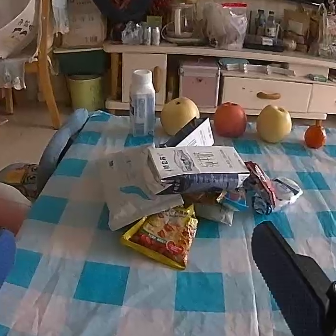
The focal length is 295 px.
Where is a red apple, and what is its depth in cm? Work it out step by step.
Pixel: (230, 119)
Edges: (230, 101), (230, 138)
Size in the image = 138 - 101 = 37 px
Physical size ≈ 7.8 cm
Depth = focal length · physical size / size in the image = 295 · 7.8 / 37 = 62.2 cm
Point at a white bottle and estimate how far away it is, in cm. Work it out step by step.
Pixel: (143, 102)
Edges: (142, 69), (142, 137)
Size in the image = 137 - 69 = 68 px
Physical size ≈ 14.2 cm
Depth = focal length · physical size / size in the image = 295 · 14.2 / 68 = 61.6 cm
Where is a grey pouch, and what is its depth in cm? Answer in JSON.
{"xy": [133, 191], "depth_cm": 37.7}
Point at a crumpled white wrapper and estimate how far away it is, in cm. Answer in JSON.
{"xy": [286, 191], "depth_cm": 41.4}
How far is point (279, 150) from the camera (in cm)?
56.0
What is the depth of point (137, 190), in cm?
37.6
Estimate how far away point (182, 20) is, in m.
1.468
